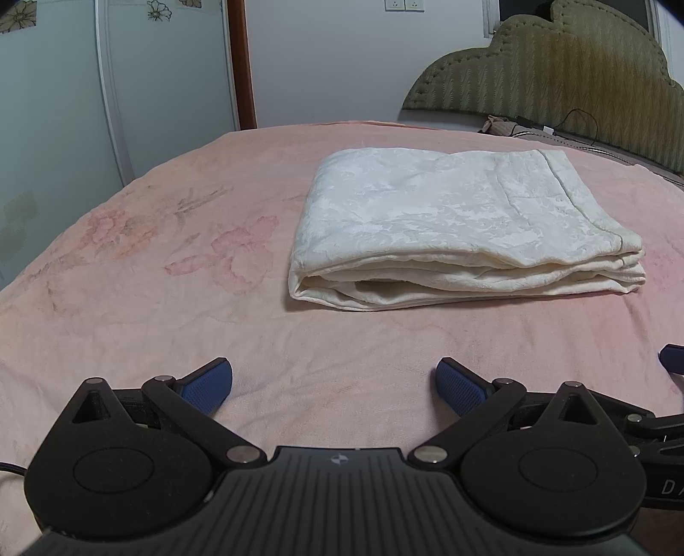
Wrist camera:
Report the point-to-point distance between the point at (372, 385) and the point at (455, 180). (in cm) No need to be exact. Reply in plain English.
=> Just about 21 centimeters.
which is deeper the point at (306, 95) or the point at (455, 180)
Reply in plain English.
=> Probably the point at (306, 95).
What's the depth to the point at (369, 167) (cm)? No need to be exact. Reply in plain English.
=> About 28 centimeters from the camera.
When you look at this photo, can you tell me which of the two, the point at (529, 387) or the point at (579, 336), is positioned farther away from the camera that took it? Reply in plain English.
=> The point at (579, 336), I'd say.
Which is further off, the point at (372, 385) or the point at (313, 329)? Reply in plain English.
=> Farther: the point at (313, 329)
Distance between the point at (529, 387) and the point at (579, 336) please
(in cm) No need to be exact. Reply in plain English.
=> The distance is about 6 centimeters.
